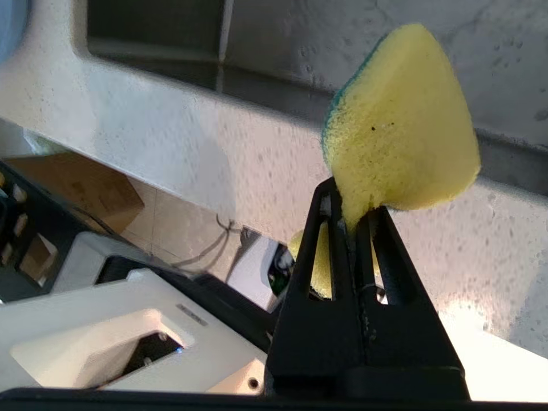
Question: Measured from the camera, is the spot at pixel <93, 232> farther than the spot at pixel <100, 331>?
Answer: Yes

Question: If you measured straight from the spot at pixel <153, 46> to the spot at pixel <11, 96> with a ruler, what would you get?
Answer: Approx. 17.3 cm

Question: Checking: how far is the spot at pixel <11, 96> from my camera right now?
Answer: Approx. 46.1 cm

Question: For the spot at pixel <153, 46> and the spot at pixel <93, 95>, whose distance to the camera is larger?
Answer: The spot at pixel <153, 46>

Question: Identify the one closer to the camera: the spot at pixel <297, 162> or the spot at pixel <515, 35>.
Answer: The spot at pixel <297, 162>

